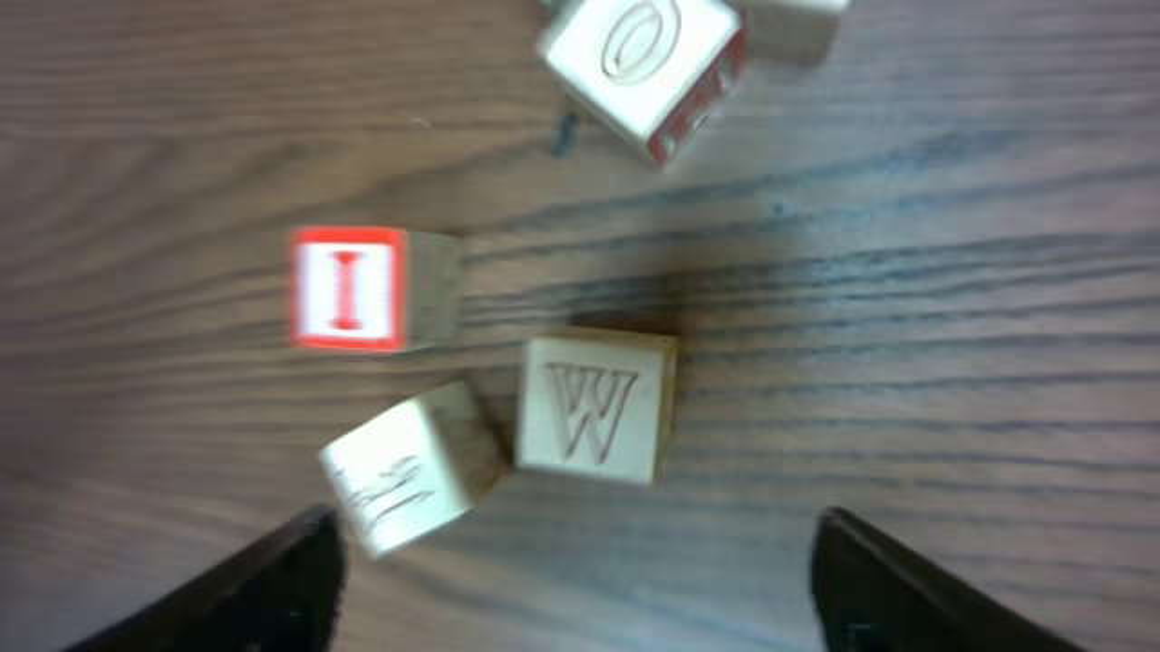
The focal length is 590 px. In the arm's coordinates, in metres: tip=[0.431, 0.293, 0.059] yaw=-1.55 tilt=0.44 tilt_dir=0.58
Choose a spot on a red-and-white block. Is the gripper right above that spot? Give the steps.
Red-and-white block: at (376, 272)
Where the gripper would land: (612, 476)
Error right in the image ≈ -0.057 m
Error up in the image ≈ 0.044 m
Image right, in the arm's axes = (cos(yaw), sin(yaw)) = (cos(-1.55), sin(-1.55)) = (0.021, -1.000)
Image up, in the arm's axes = (-sin(yaw), cos(yaw)) = (1.000, 0.021)
Move = error right × image right + error up × image up = -0.057 × (0.021, -1.000) + 0.044 × (1.000, 0.021) = (0.043, 0.058) m
Goal = tip + move = (0.431, 0.293) + (0.043, 0.058) = (0.474, 0.351) m
Length of the move = √(0.043² + 0.058²) = 0.072 m
Lined up (within 0.02 m)? 0.072 ≥ 0.02, so no
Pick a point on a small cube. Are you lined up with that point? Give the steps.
Small cube: at (417, 464)
Where the gripper would land: (612, 476)
Error right in the image ≈ -0.047 m
Error up in the image ≈ -0.001 m
Image right, in the arm's axes = (cos(yaw), sin(yaw)) = (cos(-1.55), sin(-1.55)) = (0.021, -1.000)
Image up, in the arm's axes = (-sin(yaw), cos(yaw)) = (1.000, 0.021)
Move = error right × image right + error up × image up = -0.047 × (0.021, -1.000) + (-0.001) × (1.000, 0.021) = (-0.002, 0.047) m
Goal = tip + move = (0.431, 0.293) + (-0.002, 0.047) = (0.429, 0.340) m
Length of the move = √((-0.002)² + 0.047²) = 0.047 m
Lined up (within 0.02 m)? 0.047 ≥ 0.02, so no
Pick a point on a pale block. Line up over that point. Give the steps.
Pale block: at (642, 55)
Where the gripper would land: (612, 476)
Error right in the image ≈ 0.005 m
Error up in the image ≈ 0.088 m
Image right, in the arm's axes = (cos(yaw), sin(yaw)) = (cos(-1.55), sin(-1.55)) = (0.021, -1.000)
Image up, in the arm's axes = (-sin(yaw), cos(yaw)) = (1.000, 0.021)
Move = error right × image right + error up × image up = 0.005 × (0.021, -1.000) + 0.088 × (1.000, 0.021) = (0.088, -0.003) m
Goal = tip + move = (0.431, 0.293) + (0.088, -0.003) = (0.519, 0.290) m
Length of the move = √(0.088² + (-0.003)²) = 0.088 m
Already lined up (within 0.02 m)? 0.088 ≥ 0.02, so no
